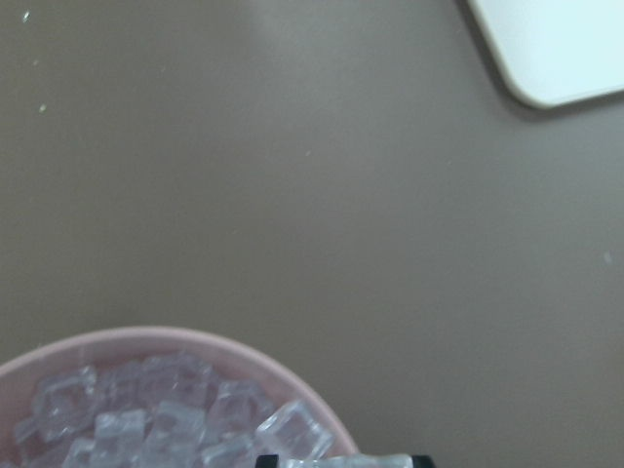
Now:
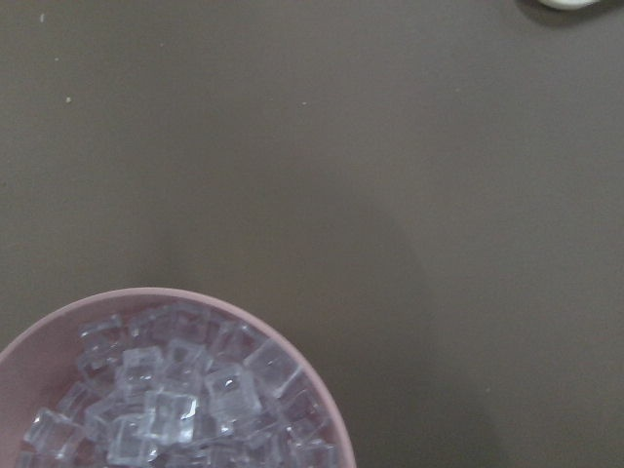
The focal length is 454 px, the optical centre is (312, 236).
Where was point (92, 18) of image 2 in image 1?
[84, 29]
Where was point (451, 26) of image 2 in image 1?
[448, 109]
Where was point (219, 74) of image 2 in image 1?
[222, 112]
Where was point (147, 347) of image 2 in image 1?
[127, 411]
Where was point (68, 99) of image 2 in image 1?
[42, 108]
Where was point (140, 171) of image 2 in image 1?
[118, 199]
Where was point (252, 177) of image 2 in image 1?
[247, 223]
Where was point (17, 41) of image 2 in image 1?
out of view
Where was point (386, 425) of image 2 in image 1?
out of view
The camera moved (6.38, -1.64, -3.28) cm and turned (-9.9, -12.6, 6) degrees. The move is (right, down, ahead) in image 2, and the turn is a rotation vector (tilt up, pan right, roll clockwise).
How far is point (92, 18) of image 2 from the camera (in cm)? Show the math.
Same point in image 1: (84, 29)
Lens distortion: small
With the camera's turn undone = (84, 29) rotated by (9.9, 12.6, -6) degrees = (160, -30)
Parallax in x = 160 - 92 = 68 px
Pixels from centre = 160 - 312 = -152 px
Depth = (focal length · move right - pixels from centre · move ahead) / parallax = (454 · 6.38 - (-152) · (-3.28)) / 68 = (2896.52 - 498.56) / 68 = 2397.96 / 68 = 35.3 cm
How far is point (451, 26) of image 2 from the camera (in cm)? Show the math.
Same point in image 1: (448, 109)
Lens distortion: small
With the camera's turn undone = (448, 109) rotated by (9.9, 12.6, -6) degrees = (560, -21)
Parallax in x = 560 - 451 = 109 px
Pixels from centre = 560 - 312 = 248 px
Depth = (focal length · move right - pixels from centre · move ahead) / parallax = (454 · 6.38 - 248 · (-3.28)) / 109 = (2896.52 - (-813.44)) / 109 = 3709.96 / 109 = 34.0 cm
